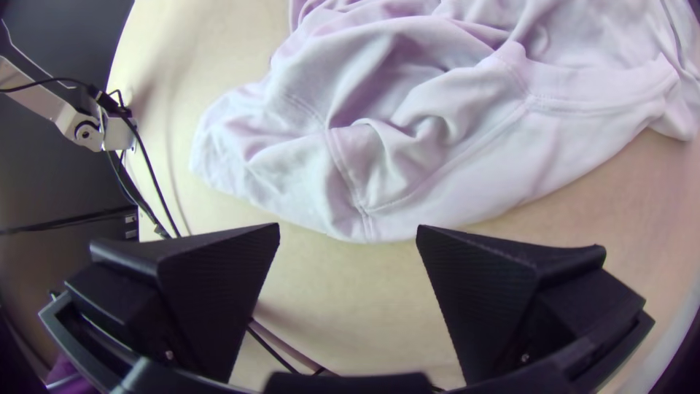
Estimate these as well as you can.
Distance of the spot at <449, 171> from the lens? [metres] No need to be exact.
Looks like 0.15 m.
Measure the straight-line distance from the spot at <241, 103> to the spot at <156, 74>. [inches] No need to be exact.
Roughly 8 in.
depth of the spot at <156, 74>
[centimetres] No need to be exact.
Depth: 27 cm.
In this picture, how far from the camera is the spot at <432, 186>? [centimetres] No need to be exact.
Around 15 cm.
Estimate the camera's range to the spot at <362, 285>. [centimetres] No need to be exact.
About 18 cm.
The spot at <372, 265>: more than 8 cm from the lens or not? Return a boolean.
true
